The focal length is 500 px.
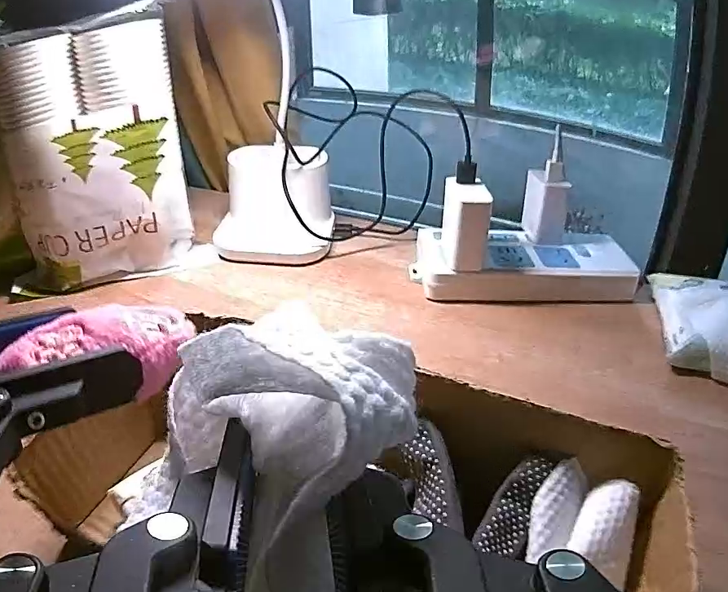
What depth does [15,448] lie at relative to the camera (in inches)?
3.86

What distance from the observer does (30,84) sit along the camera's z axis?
0.275 meters

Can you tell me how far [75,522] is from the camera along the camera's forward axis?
19.4cm

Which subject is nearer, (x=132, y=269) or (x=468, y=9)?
(x=132, y=269)

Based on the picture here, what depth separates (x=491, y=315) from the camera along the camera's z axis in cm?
37.0

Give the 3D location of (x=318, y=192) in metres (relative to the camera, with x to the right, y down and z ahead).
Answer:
(-0.039, -0.090, 0.430)

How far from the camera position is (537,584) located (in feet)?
0.222

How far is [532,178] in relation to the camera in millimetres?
402

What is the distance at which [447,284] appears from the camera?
1.225 feet

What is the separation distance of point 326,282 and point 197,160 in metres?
0.238

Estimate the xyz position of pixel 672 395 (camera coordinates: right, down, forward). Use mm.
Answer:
(216, 67, 295)

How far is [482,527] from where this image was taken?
18.9 cm

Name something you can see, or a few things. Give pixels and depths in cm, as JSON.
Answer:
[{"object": "white bag marked PAPER CUP", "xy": [94, 165], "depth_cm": 32.2}, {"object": "white waffle-weave cloth", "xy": [294, 402], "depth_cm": 8.7}]

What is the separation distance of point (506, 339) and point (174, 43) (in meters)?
0.386

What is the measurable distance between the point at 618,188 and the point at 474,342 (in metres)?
0.305

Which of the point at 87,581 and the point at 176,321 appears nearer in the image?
the point at 87,581

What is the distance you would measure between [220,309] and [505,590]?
32.3 cm

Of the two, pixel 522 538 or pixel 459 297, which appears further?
pixel 459 297
